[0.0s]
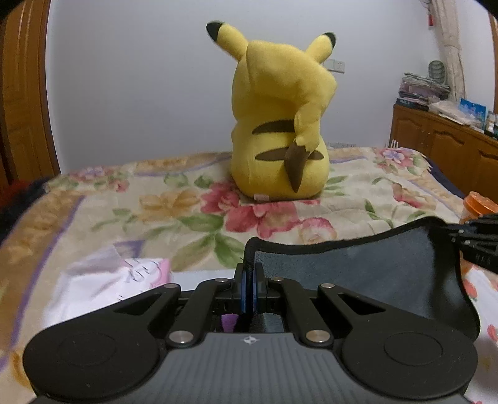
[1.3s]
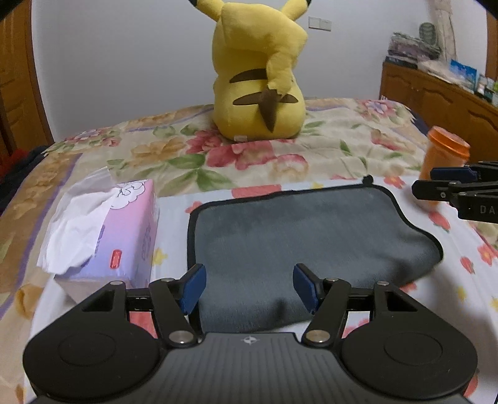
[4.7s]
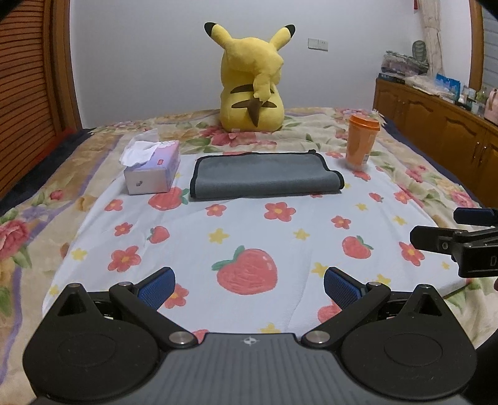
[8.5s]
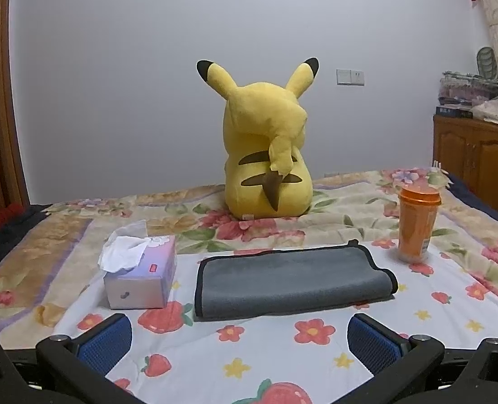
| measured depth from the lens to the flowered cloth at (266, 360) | 36.6cm |
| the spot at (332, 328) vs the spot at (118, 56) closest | the spot at (332, 328) |
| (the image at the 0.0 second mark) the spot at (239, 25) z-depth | 107.1cm |
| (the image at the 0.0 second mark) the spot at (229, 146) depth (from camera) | 147.1cm |
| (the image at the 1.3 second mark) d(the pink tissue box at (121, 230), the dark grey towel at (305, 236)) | 20.4cm |
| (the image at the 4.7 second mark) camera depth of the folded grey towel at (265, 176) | 46.7cm |
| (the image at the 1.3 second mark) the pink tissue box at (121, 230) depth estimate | 20.9cm |
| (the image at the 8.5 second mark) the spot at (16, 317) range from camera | 44.7cm |
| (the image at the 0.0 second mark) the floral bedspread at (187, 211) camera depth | 48.3cm |
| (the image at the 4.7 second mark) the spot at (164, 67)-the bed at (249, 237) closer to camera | the bed at (249, 237) |
